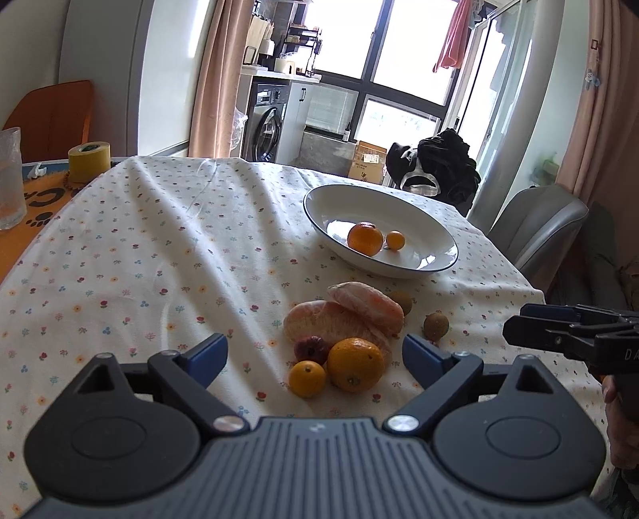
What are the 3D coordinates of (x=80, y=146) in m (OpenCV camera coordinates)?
(-0.411, -0.210, 0.365)

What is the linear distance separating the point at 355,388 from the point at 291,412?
4.6cm

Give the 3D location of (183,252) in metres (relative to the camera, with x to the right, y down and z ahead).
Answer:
(-0.129, -0.013, 0.271)

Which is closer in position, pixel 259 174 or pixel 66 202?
pixel 66 202

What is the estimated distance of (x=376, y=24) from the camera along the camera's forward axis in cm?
202.5

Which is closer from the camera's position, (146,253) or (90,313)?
(90,313)

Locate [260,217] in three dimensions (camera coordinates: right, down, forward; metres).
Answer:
(-0.070, -0.063, 0.371)

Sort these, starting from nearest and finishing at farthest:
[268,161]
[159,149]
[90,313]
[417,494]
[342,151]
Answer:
[417,494], [90,313], [159,149], [268,161], [342,151]

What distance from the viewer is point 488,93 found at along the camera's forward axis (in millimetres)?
1604

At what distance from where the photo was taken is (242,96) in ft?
4.57

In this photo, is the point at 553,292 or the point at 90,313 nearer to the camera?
the point at 90,313

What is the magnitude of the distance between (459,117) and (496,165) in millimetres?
1213

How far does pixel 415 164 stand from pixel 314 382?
1239 mm

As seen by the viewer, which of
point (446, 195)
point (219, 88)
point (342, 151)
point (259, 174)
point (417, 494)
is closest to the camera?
point (417, 494)

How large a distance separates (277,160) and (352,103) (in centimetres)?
101.2

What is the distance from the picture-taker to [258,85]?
4.748 feet

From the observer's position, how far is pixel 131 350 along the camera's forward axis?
0.591ft

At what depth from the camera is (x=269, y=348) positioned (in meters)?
0.22

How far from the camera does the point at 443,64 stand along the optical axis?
1.66 metres

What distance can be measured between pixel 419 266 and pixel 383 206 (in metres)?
0.12

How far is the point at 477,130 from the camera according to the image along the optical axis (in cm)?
169.4

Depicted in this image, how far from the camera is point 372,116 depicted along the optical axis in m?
2.60

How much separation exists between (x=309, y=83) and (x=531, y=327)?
2.70 m
